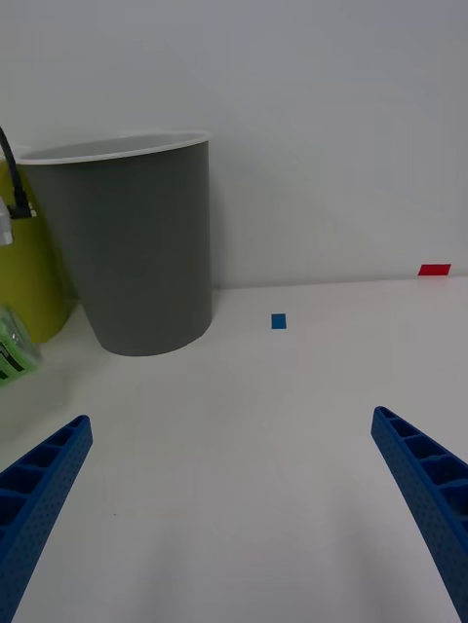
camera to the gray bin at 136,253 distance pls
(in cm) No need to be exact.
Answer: Around 41 cm
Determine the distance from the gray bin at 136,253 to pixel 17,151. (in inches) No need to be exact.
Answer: Around 11 in
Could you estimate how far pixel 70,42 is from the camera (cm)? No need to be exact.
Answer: Around 46 cm
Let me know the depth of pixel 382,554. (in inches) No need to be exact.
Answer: Around 10 in
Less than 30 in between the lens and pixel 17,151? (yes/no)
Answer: Yes
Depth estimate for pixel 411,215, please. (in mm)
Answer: Around 521 mm
